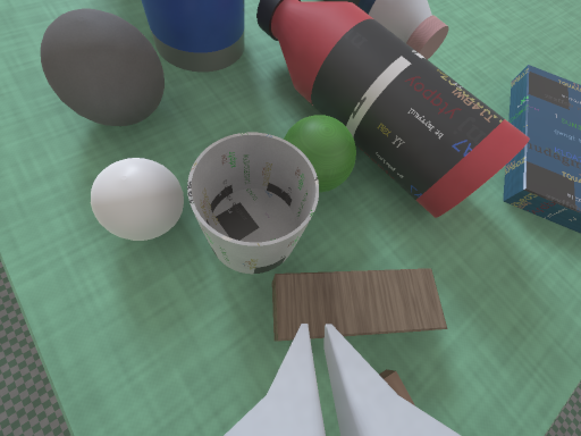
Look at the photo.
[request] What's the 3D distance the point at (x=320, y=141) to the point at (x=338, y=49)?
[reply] About 5.6 cm
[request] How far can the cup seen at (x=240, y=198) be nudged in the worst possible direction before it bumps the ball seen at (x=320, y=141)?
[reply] About 0.6 cm
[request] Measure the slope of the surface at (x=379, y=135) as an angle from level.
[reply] About 79°
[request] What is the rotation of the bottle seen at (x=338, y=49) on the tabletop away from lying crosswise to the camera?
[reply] About 48°
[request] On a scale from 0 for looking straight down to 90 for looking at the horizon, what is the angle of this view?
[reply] About 25°
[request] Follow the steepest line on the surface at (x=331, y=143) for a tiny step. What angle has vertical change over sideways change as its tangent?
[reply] About 22°
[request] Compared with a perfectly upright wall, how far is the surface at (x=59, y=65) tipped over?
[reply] About 40°
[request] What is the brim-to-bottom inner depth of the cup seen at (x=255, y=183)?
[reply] About 4.4 cm
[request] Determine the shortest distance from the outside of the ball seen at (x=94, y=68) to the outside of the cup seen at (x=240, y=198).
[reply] About 6.1 cm
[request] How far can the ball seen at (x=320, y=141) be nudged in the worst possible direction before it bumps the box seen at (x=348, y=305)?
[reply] About 4.6 cm
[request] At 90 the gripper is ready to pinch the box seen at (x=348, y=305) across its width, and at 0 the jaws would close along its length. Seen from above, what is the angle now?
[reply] About 5°
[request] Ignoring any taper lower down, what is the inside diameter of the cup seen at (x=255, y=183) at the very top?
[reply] About 4.9 cm
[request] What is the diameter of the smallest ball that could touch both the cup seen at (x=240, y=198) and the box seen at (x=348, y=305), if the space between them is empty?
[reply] About 0.6 cm
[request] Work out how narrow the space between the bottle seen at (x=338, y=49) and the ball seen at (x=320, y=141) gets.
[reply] About 0.6 cm
